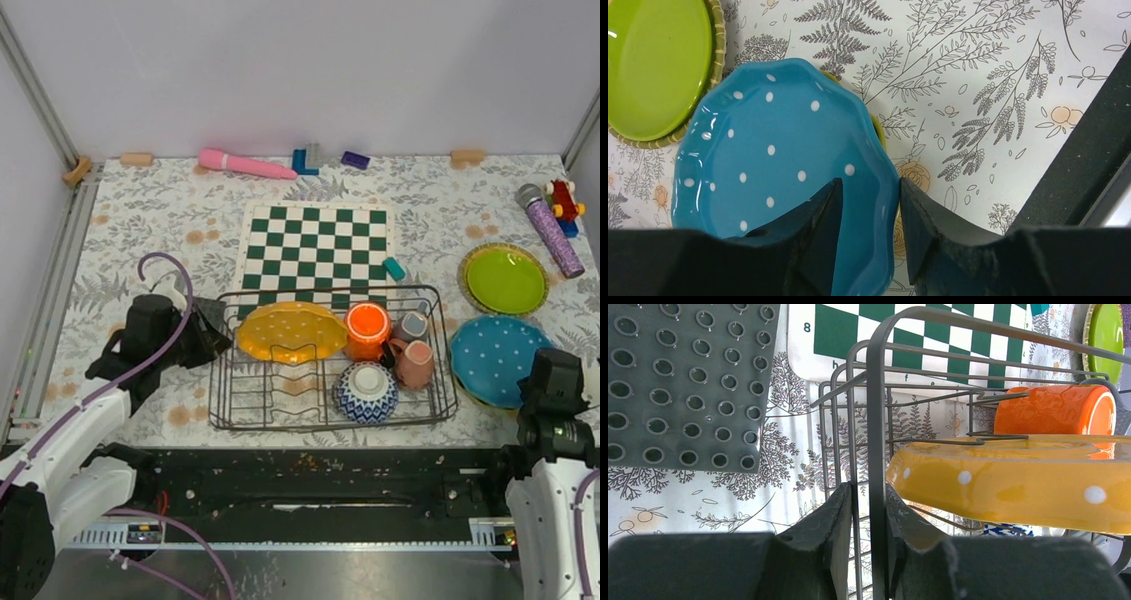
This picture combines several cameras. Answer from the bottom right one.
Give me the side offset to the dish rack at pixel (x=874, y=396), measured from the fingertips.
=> Right 4 mm.
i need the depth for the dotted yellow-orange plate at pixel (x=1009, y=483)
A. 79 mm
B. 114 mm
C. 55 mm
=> B
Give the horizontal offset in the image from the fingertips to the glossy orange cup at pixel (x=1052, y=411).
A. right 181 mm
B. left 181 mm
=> A
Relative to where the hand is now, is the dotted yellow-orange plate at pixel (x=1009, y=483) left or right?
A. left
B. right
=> B
